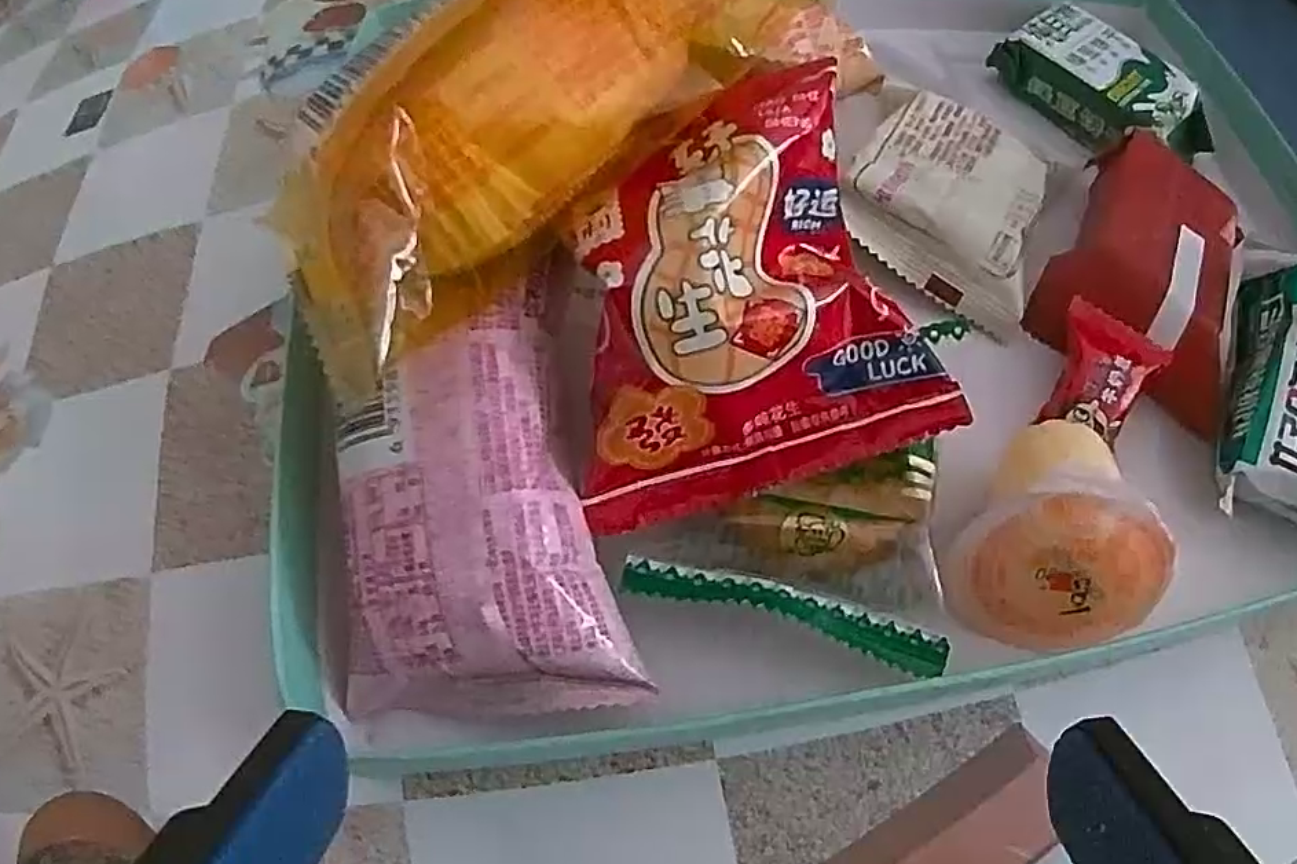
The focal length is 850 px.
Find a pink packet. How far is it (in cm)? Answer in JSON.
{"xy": [480, 590], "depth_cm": 14.4}
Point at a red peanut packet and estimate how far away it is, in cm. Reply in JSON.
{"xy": [747, 361], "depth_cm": 14.8}
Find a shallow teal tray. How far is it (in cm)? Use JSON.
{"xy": [304, 541], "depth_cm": 16.4}
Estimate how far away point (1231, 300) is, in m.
0.189
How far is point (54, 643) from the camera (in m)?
0.172
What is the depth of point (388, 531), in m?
0.147
